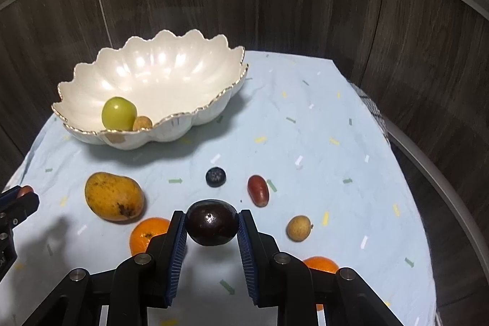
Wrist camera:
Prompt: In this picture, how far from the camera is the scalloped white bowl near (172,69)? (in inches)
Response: About 14.6 inches

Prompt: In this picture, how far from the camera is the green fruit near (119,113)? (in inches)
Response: About 9.8 inches

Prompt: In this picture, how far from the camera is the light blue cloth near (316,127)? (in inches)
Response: About 10.7 inches

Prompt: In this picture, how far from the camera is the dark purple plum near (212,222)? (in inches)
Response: About 4.1 inches

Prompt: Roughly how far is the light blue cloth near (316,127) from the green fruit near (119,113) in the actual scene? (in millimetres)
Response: About 254 millimetres

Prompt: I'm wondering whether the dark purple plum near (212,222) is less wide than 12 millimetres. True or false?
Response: False

